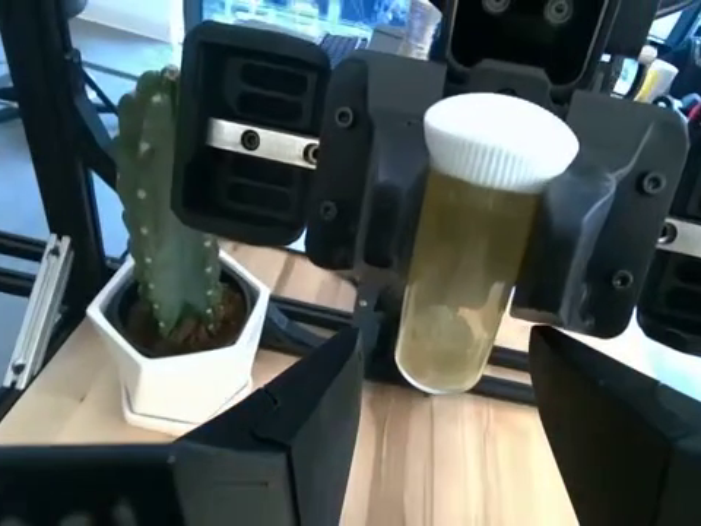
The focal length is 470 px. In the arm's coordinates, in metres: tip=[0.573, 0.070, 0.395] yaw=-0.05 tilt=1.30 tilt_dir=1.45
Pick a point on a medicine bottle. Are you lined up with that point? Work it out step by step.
Medicine bottle: at (472, 249)
Where the gripper would land if it went straight down: (454, 344)
Gap right in the image ≈ -0.005 m (measured in the arm's xy plane; from this camera angle, the point appears right of the landing spot)
Gap up in the image ≈ 0.000 m
Image right, in the arm's axes = (cos(yaw), sin(yaw)) = (cos(-0.05), sin(-0.05)) = (0.999, -0.050)
Image up, in the arm's axes = (-sin(yaw), cos(yaw)) = (0.050, 0.999)
Move = gap right · image right + gap up · image up = -0.005 · (0.999, -0.050) + 0.000 · (0.050, 0.999) = (-0.005, 0.000) m
New position = tip + move = (0.573, 0.070) + (-0.005, 0.000) = (0.568, 0.070) m
Length of the move = √((-0.005)² + 0.000²) = 0.005 m
Lined up (within 0.02 m)? 0.005 < 0.02, so yes
